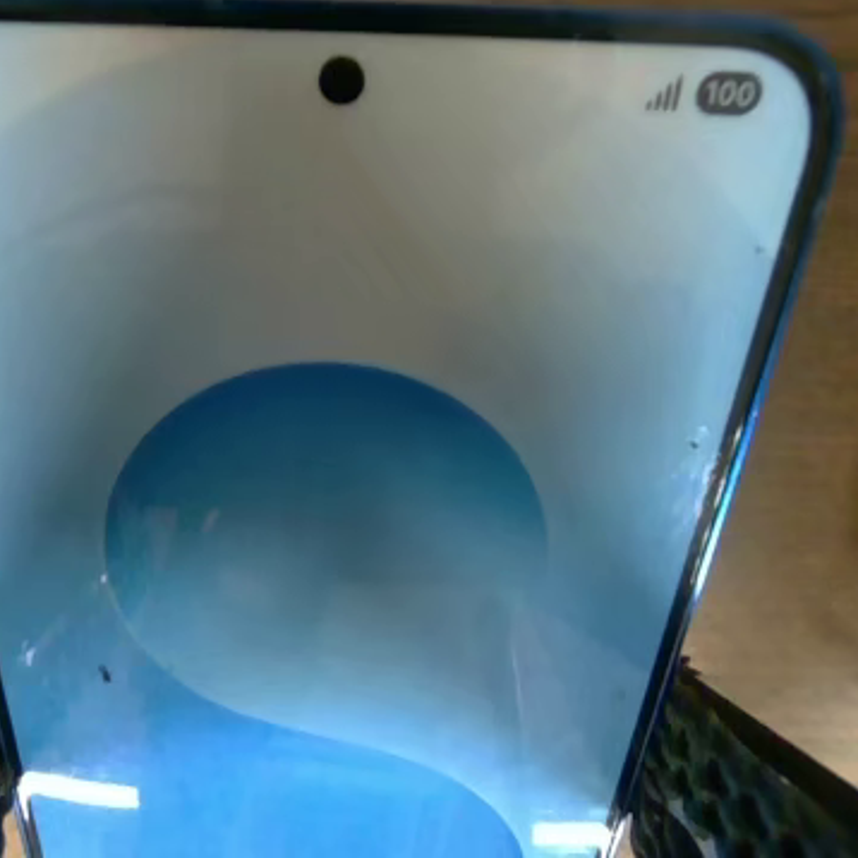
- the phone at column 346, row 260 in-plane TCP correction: 0 cm right, 6 cm up
